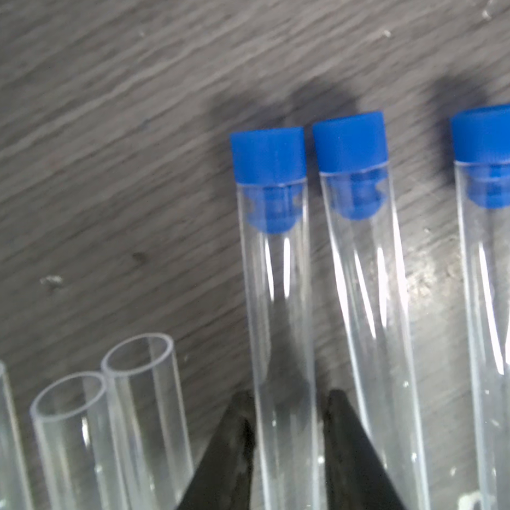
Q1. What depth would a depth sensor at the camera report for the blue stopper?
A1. 7.6 cm

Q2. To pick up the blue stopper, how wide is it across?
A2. 1.4 cm

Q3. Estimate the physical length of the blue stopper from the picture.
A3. 2.2 cm

